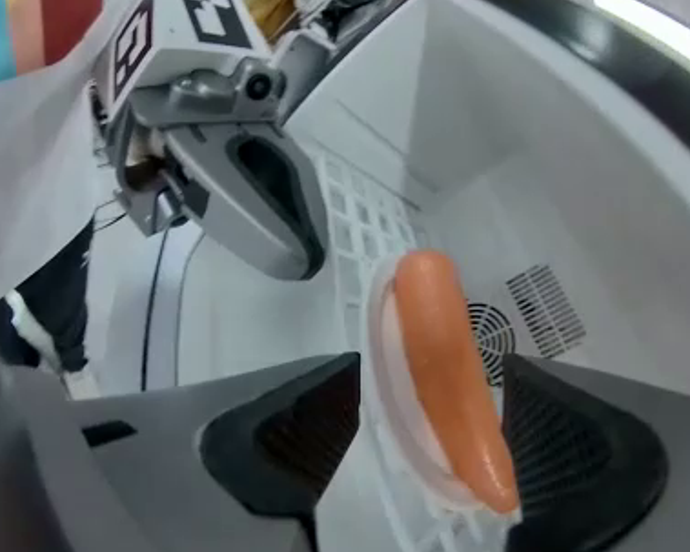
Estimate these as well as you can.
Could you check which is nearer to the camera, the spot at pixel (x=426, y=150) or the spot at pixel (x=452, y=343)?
spot at pixel (x=452, y=343)

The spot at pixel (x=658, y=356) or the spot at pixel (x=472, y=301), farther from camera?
spot at pixel (x=472, y=301)

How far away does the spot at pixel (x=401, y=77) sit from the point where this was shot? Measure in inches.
6.8

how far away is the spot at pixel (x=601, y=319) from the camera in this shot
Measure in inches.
6.7

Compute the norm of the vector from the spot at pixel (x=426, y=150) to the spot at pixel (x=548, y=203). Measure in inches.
5.4

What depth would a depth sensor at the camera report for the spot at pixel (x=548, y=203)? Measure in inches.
8.4

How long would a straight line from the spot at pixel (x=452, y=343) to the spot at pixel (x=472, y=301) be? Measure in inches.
5.4

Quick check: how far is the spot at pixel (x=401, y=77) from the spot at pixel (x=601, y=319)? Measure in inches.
10.4

